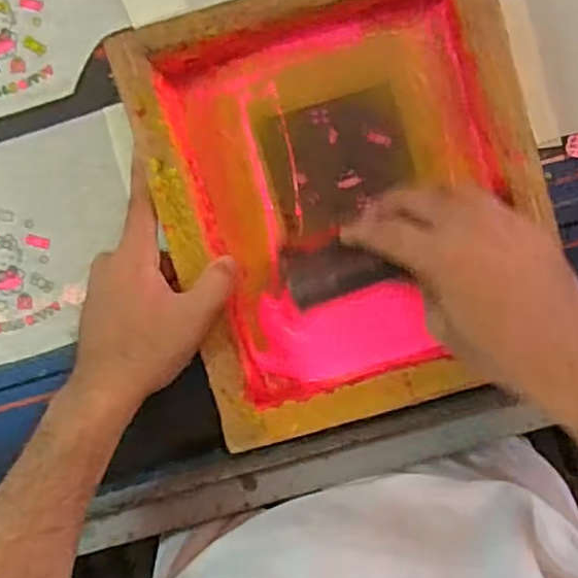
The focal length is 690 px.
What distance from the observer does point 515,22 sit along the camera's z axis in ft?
1.573

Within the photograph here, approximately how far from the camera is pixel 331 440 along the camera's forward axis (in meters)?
0.487

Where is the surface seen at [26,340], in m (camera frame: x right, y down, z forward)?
(-0.191, 0.037, 0.518)

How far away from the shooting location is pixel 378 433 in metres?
0.481

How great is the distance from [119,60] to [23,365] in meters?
0.232

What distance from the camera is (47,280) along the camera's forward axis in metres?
0.517

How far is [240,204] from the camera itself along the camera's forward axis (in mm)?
500

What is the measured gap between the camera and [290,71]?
1.610 ft

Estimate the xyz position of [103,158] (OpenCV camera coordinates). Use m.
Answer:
(-0.134, -0.096, 0.510)

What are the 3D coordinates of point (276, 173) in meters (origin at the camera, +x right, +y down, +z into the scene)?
(-0.008, -0.084, 0.498)

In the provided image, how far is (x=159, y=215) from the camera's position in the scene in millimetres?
460

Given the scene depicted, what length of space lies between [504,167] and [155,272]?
0.774 feet

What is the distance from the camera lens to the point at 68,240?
1.690ft

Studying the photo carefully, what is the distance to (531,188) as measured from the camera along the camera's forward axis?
438 millimetres
